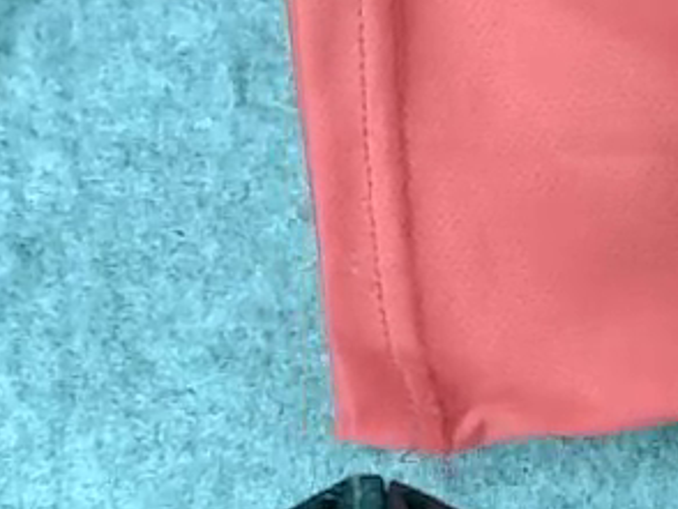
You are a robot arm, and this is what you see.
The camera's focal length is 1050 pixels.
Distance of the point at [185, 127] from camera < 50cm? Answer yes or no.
Yes
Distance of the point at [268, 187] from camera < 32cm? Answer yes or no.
Yes
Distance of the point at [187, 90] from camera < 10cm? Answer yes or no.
No
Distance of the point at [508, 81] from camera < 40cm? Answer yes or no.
Yes
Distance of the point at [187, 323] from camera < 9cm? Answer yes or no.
No
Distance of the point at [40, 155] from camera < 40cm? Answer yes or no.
Yes
